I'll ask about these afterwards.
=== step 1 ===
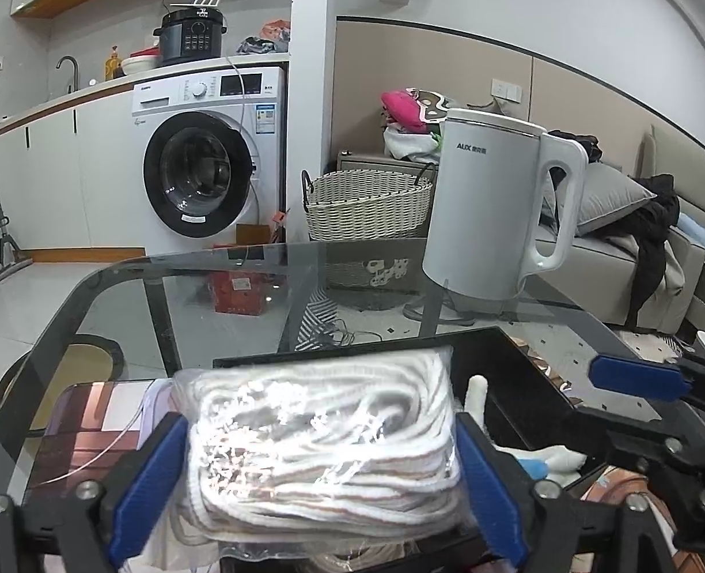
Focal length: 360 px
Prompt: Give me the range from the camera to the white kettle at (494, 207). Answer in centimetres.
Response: 38.0 cm

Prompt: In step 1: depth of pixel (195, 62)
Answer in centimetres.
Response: 103.9 cm

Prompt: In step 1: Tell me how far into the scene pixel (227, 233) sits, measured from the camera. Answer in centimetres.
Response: 128.8 cm

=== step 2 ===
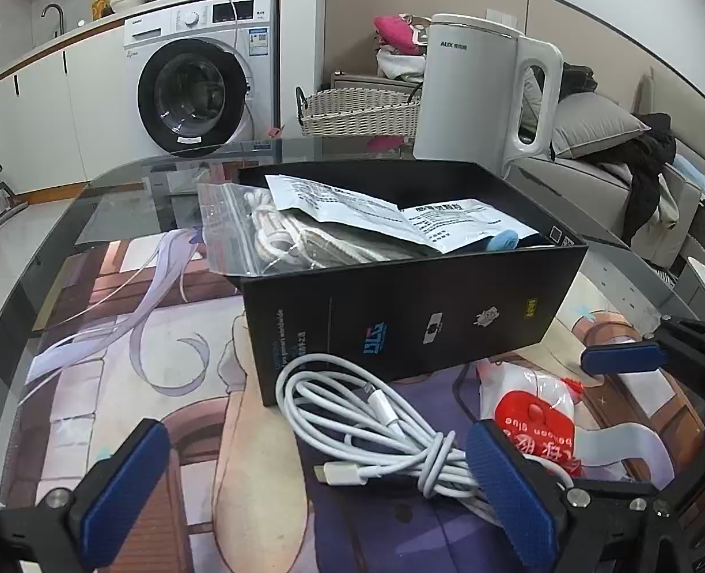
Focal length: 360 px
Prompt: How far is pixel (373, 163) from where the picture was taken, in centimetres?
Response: 22.4 cm

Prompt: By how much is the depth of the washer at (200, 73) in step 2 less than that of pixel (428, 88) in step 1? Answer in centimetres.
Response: 44.4 cm

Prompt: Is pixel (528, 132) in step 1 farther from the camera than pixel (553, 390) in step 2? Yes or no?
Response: yes

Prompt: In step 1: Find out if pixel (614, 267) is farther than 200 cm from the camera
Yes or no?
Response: no

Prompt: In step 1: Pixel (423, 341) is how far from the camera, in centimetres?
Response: 19.9 cm

